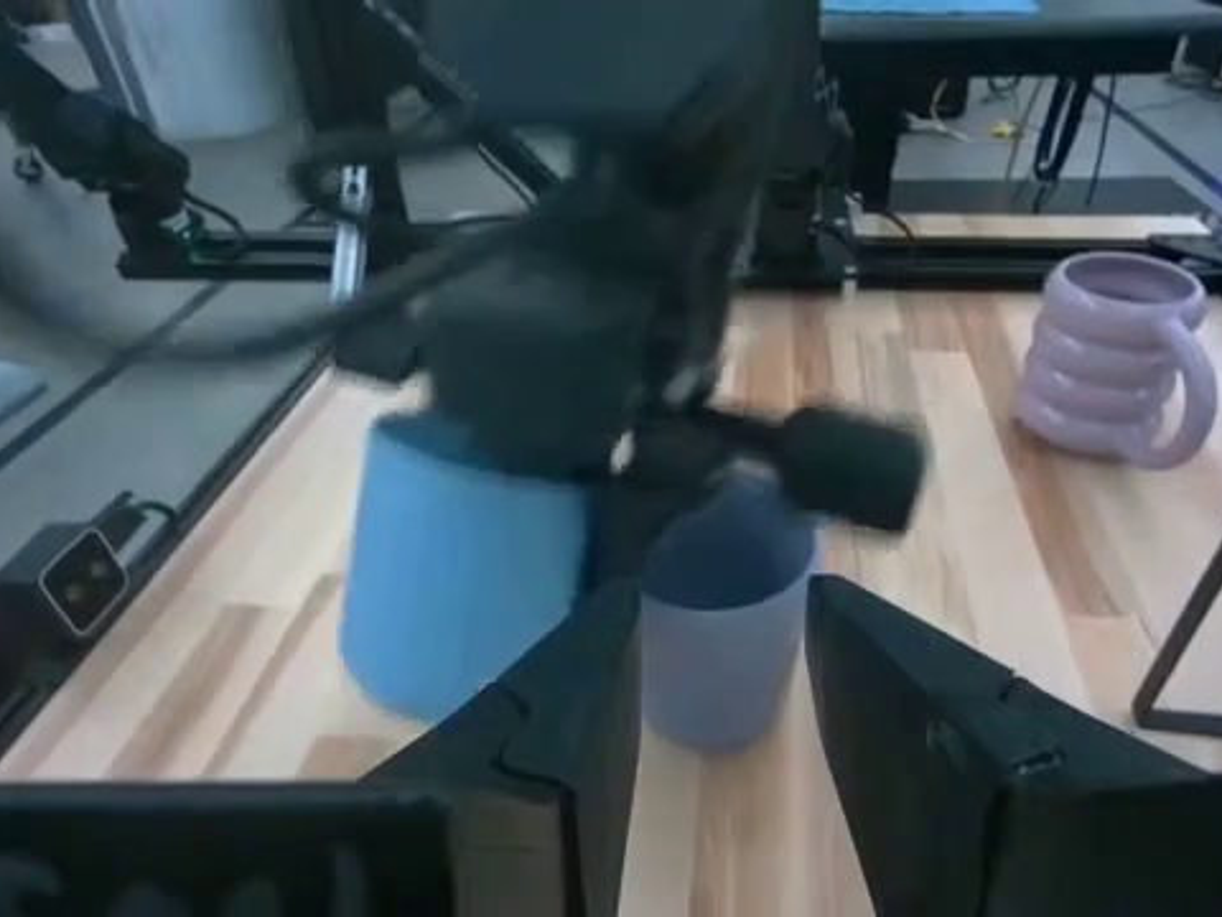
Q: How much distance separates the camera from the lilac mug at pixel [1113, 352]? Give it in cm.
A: 47.2
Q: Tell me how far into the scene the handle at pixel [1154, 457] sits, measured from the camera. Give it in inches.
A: 18.7
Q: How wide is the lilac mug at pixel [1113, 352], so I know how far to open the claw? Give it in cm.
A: 10.3
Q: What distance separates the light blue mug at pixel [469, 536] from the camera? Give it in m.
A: 0.241
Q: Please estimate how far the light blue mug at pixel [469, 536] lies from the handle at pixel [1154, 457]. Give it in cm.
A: 41.7
